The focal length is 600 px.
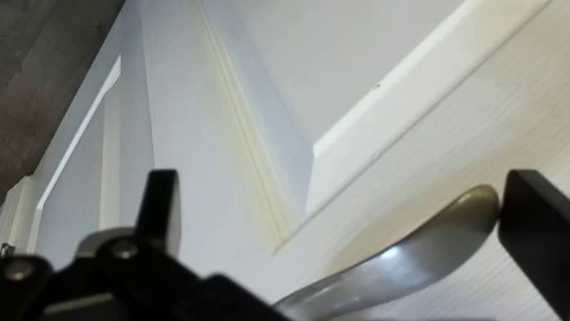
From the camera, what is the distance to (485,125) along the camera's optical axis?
28.5cm

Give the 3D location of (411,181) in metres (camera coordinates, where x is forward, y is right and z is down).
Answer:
(0.304, 0.062, 0.010)

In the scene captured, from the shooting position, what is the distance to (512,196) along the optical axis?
16.2 cm

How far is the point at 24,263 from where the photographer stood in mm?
104

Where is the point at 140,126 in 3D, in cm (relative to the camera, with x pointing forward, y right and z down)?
(61.1, -15.1, -3.6)

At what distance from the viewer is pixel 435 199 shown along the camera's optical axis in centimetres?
28.7

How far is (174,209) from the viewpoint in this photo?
0.136 m

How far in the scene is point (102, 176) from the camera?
2.133 ft

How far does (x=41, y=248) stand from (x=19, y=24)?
0.454 m

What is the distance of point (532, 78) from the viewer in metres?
0.278

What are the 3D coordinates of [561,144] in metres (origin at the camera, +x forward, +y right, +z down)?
(0.252, 0.110, -0.007)

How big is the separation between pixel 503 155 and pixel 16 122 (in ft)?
3.381

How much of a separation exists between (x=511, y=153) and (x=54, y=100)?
0.991 m

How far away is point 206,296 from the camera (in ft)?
0.308

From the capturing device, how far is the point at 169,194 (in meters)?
0.138

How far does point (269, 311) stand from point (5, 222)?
111.2 centimetres
